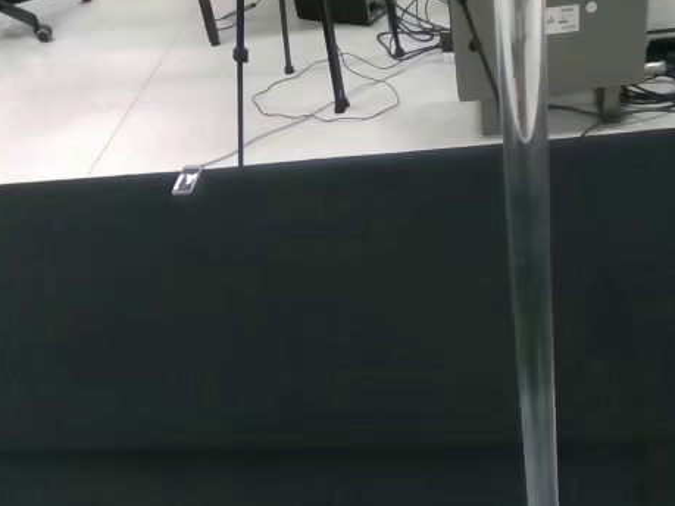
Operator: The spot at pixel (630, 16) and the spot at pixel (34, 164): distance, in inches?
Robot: 66 inches
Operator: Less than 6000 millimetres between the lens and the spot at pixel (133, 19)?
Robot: Yes
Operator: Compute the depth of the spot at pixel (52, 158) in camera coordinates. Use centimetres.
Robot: 268 centimetres
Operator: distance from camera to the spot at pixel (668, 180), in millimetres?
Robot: 692 millimetres
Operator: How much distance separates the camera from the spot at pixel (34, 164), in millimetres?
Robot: 2660 millimetres
